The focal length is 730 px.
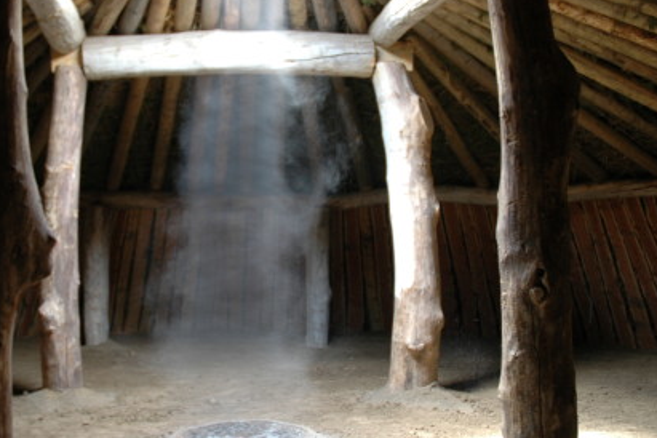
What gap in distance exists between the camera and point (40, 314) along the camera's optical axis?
5.42 m

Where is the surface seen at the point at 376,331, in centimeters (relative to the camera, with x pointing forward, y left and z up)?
(930, -60, -142)

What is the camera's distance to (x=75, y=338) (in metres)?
5.62

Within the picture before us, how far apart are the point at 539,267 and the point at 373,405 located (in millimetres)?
2663

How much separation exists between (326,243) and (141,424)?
4.14 metres

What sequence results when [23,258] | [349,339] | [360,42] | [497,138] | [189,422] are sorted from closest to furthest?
[23,258] < [189,422] < [360,42] < [497,138] < [349,339]

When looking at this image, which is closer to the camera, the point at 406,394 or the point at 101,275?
the point at 406,394

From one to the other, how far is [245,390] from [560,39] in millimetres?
3817

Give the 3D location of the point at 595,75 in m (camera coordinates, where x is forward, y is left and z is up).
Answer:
(5.83, -2.06, 1.11)

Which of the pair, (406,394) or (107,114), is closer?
(406,394)

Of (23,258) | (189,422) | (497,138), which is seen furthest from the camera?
(497,138)

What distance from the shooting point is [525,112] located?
347 cm

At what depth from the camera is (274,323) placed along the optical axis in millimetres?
9371

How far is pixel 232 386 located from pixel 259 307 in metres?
2.92

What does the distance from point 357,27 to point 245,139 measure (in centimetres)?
314

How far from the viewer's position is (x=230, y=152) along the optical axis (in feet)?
30.1

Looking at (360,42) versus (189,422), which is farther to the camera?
(360,42)

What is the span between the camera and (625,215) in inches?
303

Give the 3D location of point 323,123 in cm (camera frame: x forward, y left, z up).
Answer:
(875, 6, 113)

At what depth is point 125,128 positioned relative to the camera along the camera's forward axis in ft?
25.3

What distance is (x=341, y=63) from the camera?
237 inches

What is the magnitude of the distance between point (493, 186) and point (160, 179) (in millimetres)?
3923

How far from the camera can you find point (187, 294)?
936cm
